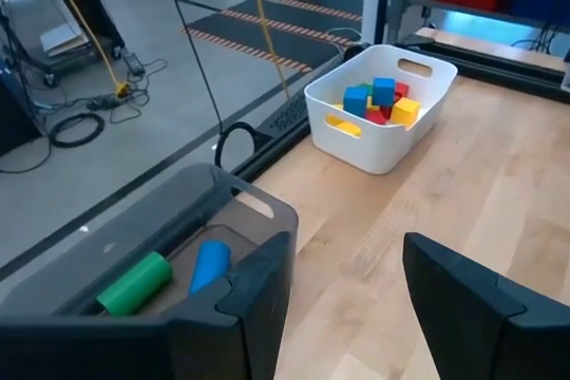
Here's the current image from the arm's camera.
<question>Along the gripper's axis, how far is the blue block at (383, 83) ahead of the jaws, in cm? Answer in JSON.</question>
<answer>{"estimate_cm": 40.1}</answer>
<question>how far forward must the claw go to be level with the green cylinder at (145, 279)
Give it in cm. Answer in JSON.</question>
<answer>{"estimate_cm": 16.6}</answer>
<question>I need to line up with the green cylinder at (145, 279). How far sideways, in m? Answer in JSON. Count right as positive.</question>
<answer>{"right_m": -0.165}</answer>
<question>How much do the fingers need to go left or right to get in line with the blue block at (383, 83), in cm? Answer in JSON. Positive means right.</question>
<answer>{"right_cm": 8.3}</answer>
